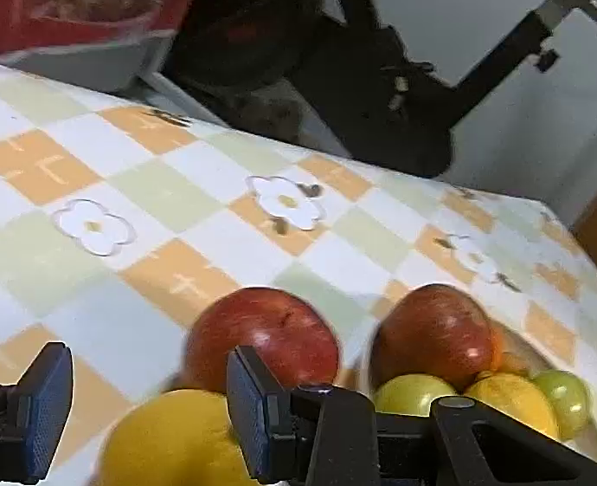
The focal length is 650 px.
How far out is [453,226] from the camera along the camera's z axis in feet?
1.81

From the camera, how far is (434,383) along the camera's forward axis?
11.35 inches

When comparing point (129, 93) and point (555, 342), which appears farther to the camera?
point (129, 93)

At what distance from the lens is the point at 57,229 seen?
309 millimetres

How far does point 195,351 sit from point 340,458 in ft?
0.55

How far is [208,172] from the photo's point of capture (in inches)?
16.57

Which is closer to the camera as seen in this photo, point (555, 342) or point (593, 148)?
point (555, 342)

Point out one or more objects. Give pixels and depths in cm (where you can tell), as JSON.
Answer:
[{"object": "red apple", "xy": [264, 340]}, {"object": "exercise bike", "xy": [364, 66]}, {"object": "citrus", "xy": [177, 466], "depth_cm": 18.2}]

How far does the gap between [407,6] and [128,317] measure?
1379 millimetres

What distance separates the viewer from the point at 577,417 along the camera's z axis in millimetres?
353

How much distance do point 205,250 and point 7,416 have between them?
0.26 meters

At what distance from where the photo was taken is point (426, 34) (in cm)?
148.6

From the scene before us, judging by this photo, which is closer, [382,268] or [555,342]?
[382,268]

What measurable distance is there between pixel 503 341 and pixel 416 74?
772 millimetres

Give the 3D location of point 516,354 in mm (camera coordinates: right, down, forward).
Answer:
(144, 71, 399)

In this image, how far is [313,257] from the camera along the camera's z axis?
0.41 metres

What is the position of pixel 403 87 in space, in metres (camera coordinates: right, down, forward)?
(0.191, -0.265, 1.106)

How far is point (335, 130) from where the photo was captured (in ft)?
4.67
